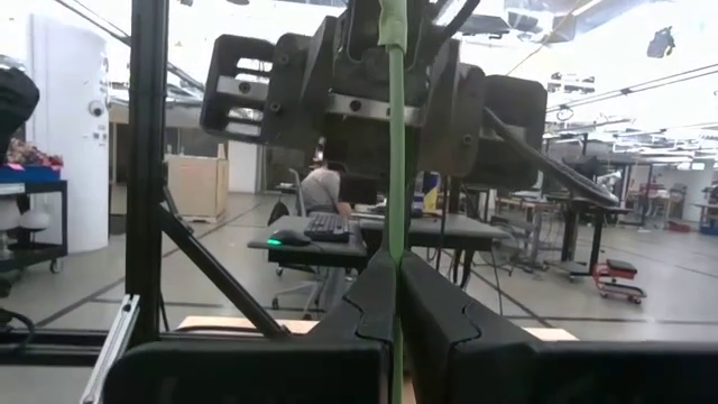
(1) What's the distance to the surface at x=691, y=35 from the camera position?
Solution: 3.873 m
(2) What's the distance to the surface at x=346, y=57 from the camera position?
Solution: 0.203 m
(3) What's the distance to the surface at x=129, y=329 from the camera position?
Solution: 0.479 m
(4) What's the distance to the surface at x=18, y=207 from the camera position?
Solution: 2.887 m
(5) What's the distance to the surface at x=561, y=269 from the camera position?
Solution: 4.286 m
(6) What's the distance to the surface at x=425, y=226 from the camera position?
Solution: 1.143 m
